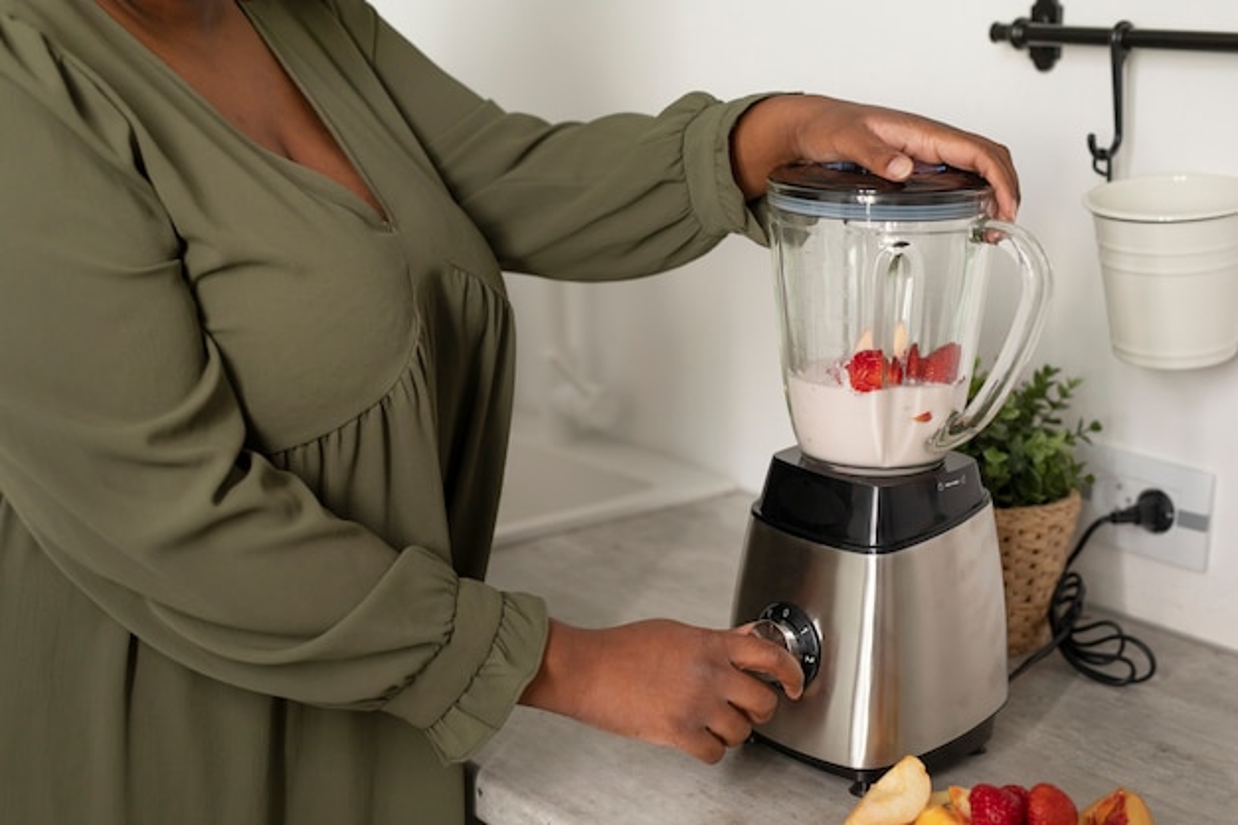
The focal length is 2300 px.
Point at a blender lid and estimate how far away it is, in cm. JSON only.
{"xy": [877, 192], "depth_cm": 142.9}
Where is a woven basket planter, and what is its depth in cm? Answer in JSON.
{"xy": [1033, 564], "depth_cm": 164.2}
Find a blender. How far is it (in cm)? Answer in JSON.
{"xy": [886, 467], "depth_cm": 146.8}
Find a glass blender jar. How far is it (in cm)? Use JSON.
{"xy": [890, 311], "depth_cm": 151.2}
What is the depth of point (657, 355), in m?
2.156
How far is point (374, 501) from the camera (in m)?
1.421
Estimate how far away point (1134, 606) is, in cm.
174.1
